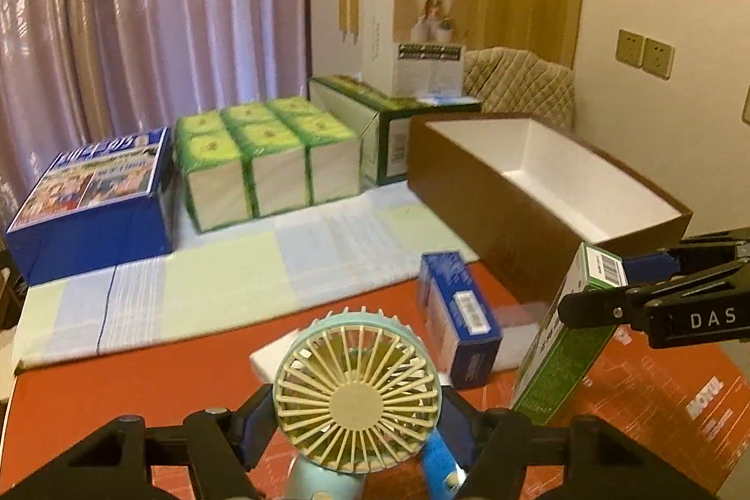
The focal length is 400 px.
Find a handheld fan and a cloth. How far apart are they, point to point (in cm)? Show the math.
Handheld fan: pixel (356, 391), depth ≈ 13.4 cm
Cloth: pixel (243, 275), depth ≈ 45.1 cm
Offset in the image plane ≈ 14.3 cm
Depth offset = 45.1 − 13.4 = 31.7 cm
Total distance = √(offset in the image plane² + depth offset²) = √(14.3² + 31.7²) = 34.8 cm
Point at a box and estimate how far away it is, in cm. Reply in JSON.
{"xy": [414, 49], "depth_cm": 52.2}
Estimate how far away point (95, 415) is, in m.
0.302
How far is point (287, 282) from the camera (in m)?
0.441
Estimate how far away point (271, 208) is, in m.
0.538
